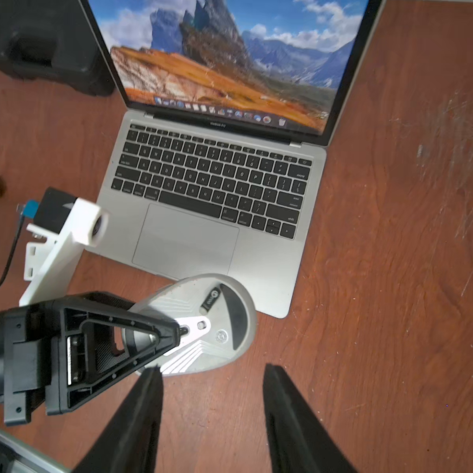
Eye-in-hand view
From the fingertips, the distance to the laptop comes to twelve inches.
